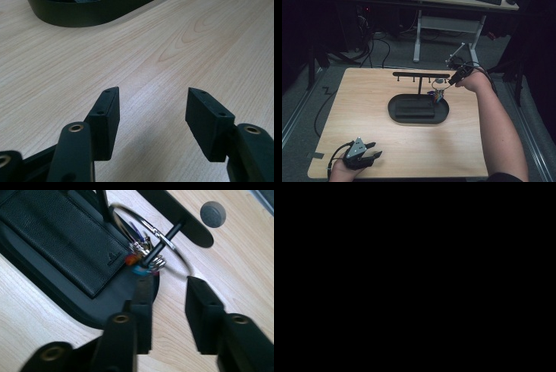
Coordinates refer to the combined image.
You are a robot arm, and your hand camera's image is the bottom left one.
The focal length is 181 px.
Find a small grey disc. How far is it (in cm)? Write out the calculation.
Location: (213, 213)
Edge pixels: (212, 201), (212, 227)
Apparent size = 227 − 201 = 26 px
True size ≈ 4.9 cm
Distance = focal length × true size / apparent size = 181 × 4.9 / 26 = 34.1 cm
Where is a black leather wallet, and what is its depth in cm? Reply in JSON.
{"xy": [61, 231], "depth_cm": 28.3}
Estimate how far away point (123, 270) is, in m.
0.294
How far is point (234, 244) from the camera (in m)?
0.328
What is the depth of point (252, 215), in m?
0.335
